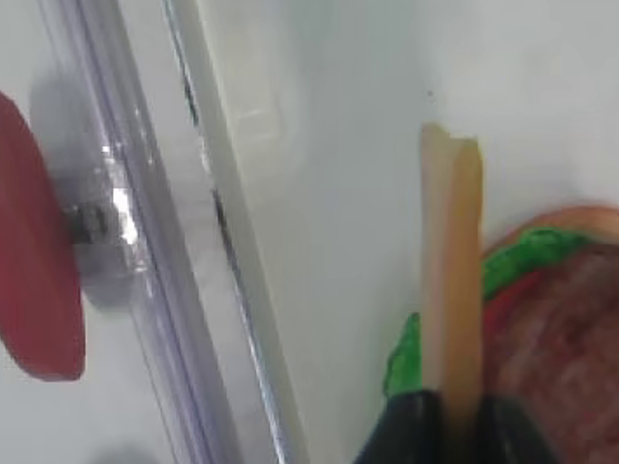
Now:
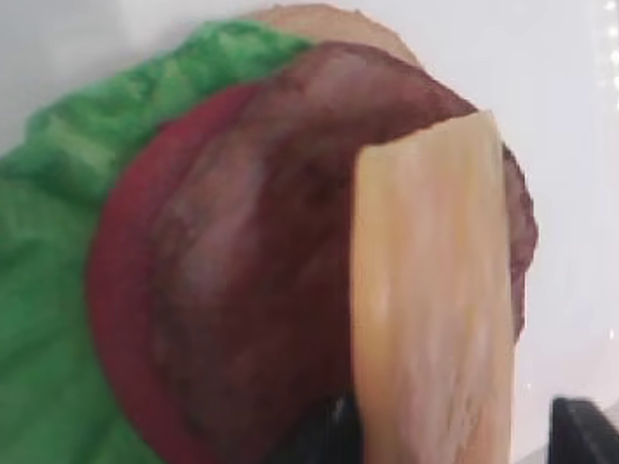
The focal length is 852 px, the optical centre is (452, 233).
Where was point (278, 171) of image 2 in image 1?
[551, 324]
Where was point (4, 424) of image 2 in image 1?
hidden
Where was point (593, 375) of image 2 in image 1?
out of view
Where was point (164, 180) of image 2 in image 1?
[495, 323]
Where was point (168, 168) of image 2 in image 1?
[497, 317]
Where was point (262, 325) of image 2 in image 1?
[539, 403]
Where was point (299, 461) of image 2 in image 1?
on the gripper
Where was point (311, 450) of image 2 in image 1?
on the gripper
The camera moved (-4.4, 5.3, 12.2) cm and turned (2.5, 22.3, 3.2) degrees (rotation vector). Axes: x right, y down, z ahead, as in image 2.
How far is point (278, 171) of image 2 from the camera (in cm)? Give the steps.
Match in image 1: (551, 324)
Lens distortion: small
Without the rotation = (551, 324) rotated by (-2.5, -22.3, -3.2) degrees = (219, 369)
Shift in y = 369 − 171 = 198 px
Pixels from centre = 369 − 233 = 136 px
Depth = (focal length × move down − pixels from centre × move ahead) / shift = (852 × 5.3 − 136 × 12.2) / 198 = (4515.6 − 1659.2) / 198 = 2856.4 / 198 = 14.4 cm
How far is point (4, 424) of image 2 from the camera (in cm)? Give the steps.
Match in image 1: hidden, so can't triangulate
Depth by eye ≈ 14.5 cm
